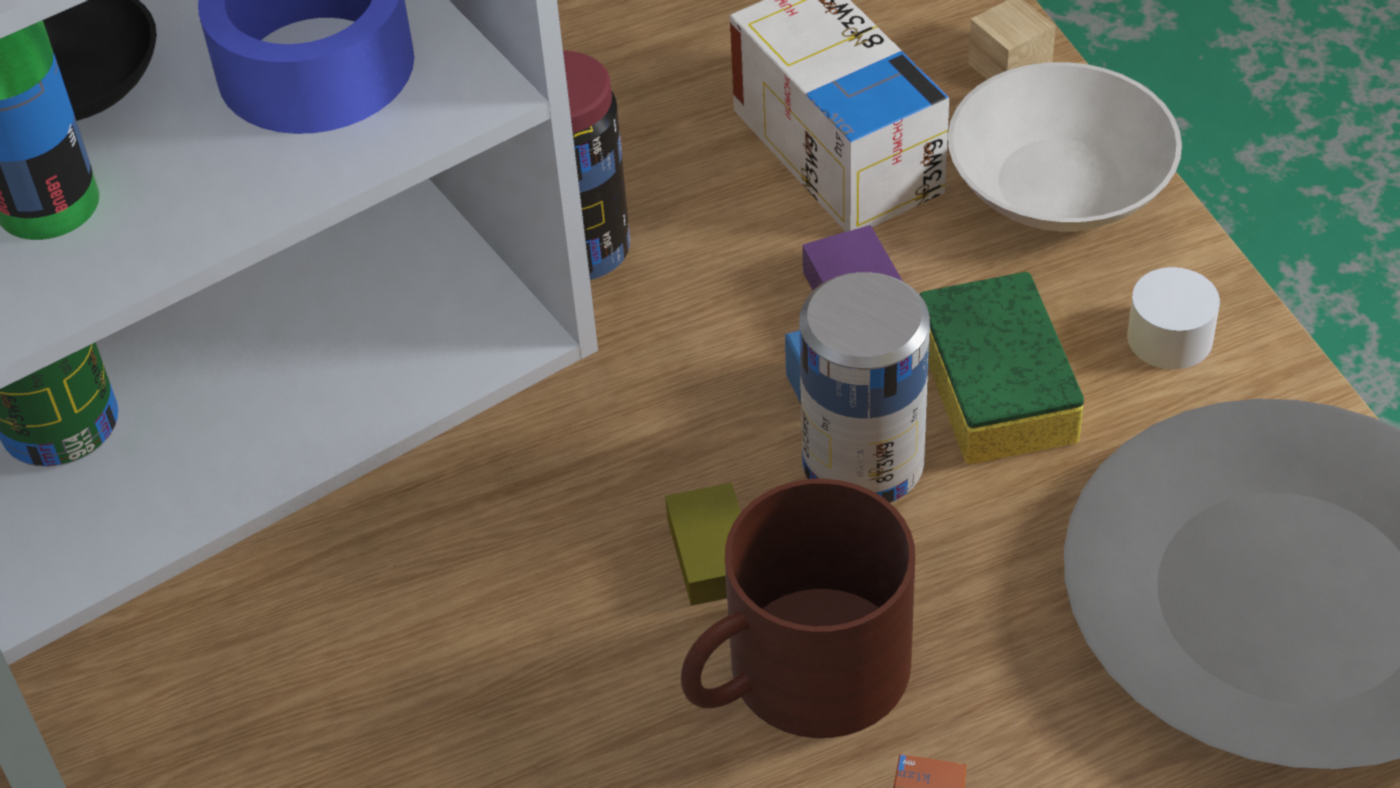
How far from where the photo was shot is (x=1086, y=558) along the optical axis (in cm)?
122.8

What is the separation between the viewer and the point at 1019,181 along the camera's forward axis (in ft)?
4.695

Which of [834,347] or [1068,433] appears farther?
[1068,433]

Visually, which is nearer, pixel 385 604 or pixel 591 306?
pixel 385 604

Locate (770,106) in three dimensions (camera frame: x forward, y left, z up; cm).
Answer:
(143.4, -4.2, 17.3)

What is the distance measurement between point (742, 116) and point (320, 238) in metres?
0.272

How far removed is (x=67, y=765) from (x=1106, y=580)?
53.6cm

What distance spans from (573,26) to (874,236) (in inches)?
11.42

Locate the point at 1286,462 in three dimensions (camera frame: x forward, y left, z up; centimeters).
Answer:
(127.5, -31.4, -3.7)

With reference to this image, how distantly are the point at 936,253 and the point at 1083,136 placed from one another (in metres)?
0.130

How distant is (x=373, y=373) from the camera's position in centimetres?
134.5

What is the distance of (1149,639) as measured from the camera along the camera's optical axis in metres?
1.206

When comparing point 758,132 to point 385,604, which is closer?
point 385,604

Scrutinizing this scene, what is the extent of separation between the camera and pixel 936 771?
108.9 cm

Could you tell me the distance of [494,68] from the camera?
1229mm

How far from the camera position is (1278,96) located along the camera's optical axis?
9.127 ft

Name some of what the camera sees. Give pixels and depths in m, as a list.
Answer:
- block (702,538): 1.246 m
- plate (1250,579): 1.233 m

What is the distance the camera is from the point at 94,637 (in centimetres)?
124.8
